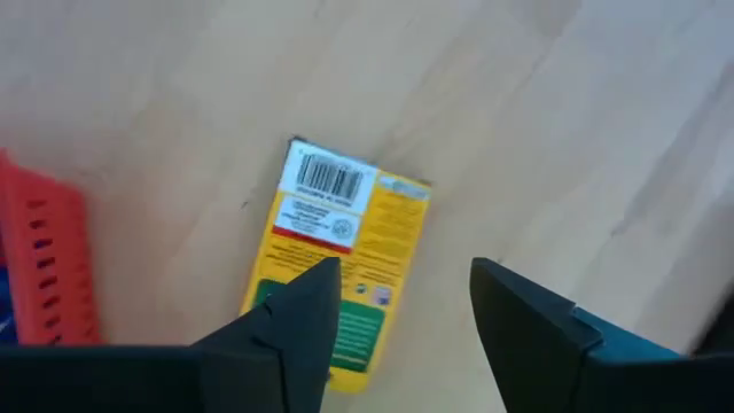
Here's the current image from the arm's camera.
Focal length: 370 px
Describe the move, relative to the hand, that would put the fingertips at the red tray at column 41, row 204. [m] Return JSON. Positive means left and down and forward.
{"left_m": 0.128, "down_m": -0.012, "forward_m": 0.028}
